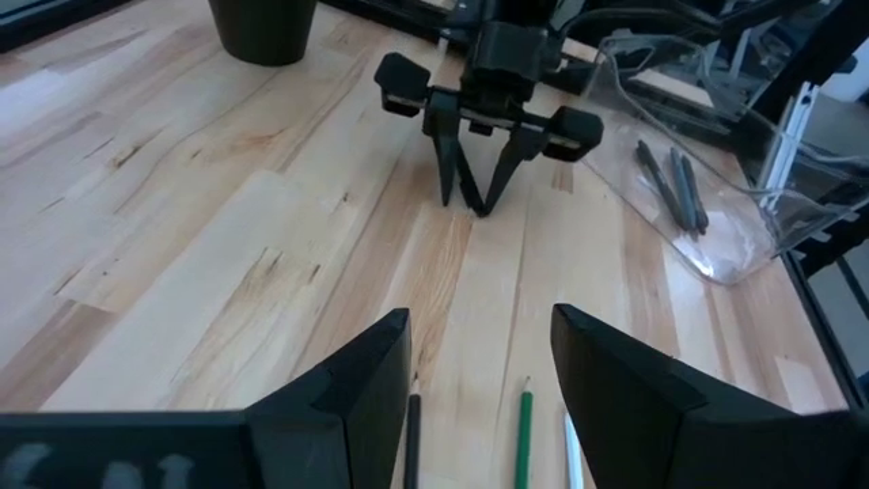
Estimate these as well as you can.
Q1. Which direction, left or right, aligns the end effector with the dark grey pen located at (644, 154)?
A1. That's right.

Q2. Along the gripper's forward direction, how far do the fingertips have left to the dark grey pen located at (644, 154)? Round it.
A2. 34 centimeters forward.

